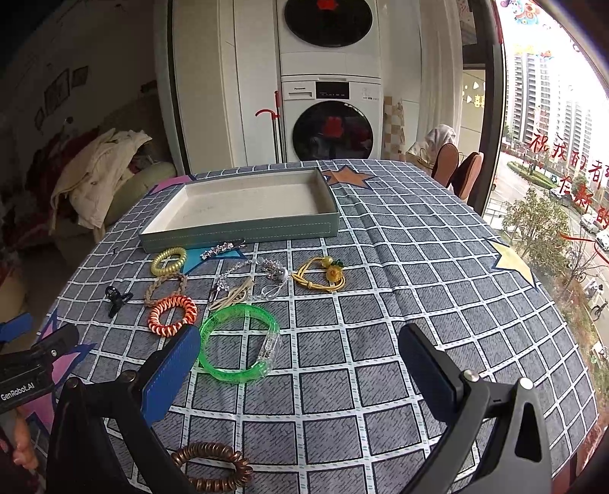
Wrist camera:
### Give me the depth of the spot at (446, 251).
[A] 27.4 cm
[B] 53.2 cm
A

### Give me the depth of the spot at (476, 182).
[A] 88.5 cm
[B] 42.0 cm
A

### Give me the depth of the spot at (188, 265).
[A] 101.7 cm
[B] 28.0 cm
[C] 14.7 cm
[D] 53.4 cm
B

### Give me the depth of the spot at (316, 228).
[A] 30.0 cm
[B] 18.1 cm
A

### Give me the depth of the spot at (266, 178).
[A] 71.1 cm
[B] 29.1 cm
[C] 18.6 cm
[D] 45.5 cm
D

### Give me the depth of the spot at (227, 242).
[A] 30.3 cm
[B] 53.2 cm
A

